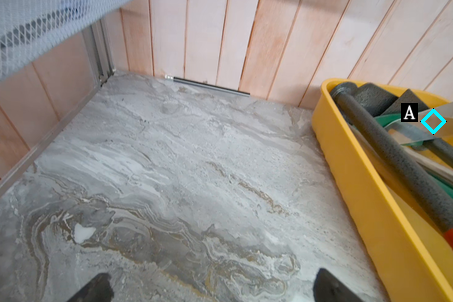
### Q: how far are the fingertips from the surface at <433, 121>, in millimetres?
429 mm.

